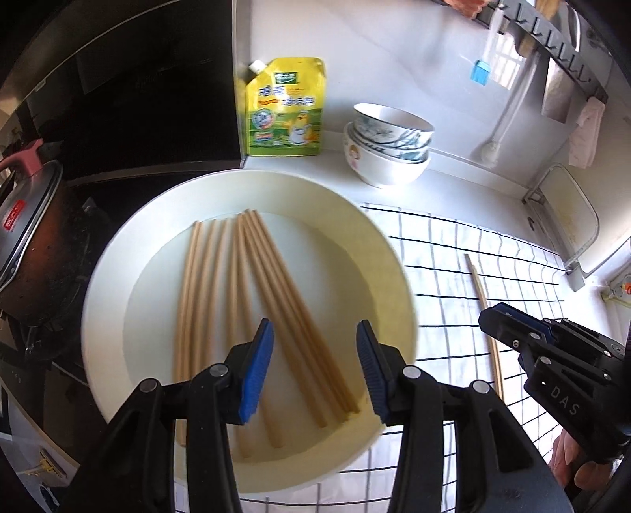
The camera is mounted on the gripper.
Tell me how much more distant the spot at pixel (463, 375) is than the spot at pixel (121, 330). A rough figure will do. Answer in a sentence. The distance from the camera to the spot at pixel (463, 375) exceeds that to the spot at pixel (121, 330) by 4 cm.
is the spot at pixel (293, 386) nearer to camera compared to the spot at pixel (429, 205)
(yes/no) Yes.
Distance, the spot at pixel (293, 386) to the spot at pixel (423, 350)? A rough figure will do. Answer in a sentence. As the crow flies, the spot at pixel (293, 386) to the spot at pixel (423, 350) is 15 cm.
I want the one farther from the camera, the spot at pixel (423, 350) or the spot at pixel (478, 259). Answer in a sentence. Between the spot at pixel (423, 350) and the spot at pixel (478, 259), the greater distance from the camera belongs to the spot at pixel (478, 259).
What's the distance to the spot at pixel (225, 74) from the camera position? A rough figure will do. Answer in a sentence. From where the picture was taken, the spot at pixel (225, 74) is about 23 cm away.
